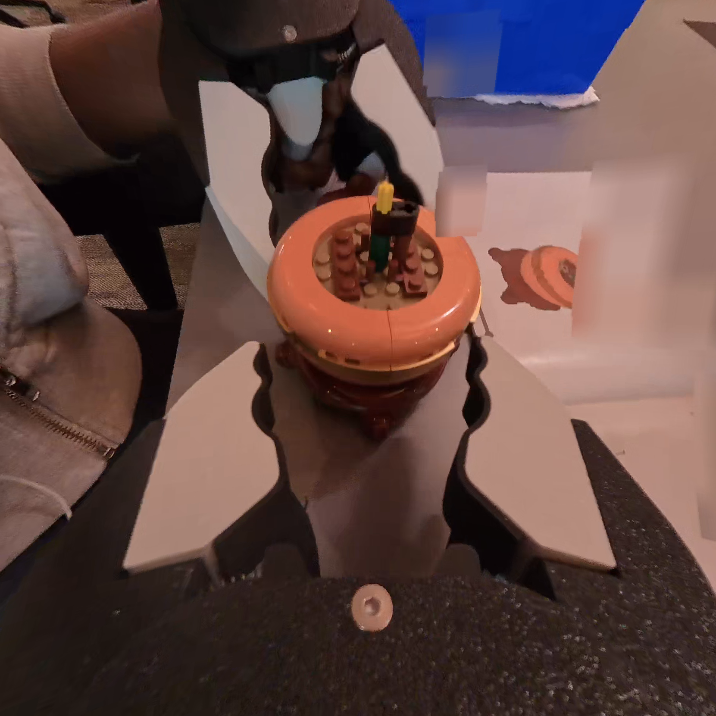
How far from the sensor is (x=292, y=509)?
0.492 feet

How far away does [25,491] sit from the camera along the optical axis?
0.625 ft

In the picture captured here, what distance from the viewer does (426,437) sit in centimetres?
16.9

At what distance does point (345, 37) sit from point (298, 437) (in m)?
0.181

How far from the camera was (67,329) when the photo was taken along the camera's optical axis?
0.739ft

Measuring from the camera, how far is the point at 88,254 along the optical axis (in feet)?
3.892

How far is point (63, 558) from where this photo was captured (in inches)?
2.36

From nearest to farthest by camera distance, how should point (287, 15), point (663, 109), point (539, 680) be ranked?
1. point (539, 680)
2. point (287, 15)
3. point (663, 109)

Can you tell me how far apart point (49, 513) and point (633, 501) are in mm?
271

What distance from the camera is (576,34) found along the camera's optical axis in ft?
0.959

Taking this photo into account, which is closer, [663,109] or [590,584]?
[590,584]

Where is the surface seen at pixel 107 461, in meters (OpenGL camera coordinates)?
(-0.161, -0.067, -0.231)

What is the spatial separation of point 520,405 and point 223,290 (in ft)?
0.599

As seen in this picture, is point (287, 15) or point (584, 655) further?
point (287, 15)

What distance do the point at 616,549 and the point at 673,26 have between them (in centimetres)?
69.0

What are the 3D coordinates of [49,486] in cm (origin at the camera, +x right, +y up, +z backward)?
(-17.0, -7.2, -19.9)

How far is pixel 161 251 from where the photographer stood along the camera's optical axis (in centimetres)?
42.2

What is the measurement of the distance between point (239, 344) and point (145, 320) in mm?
219

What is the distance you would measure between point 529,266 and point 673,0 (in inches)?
23.87

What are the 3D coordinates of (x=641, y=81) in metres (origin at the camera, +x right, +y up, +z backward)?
(0.300, 0.290, -0.360)

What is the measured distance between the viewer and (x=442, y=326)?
115 mm

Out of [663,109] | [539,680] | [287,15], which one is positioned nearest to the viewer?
[539,680]
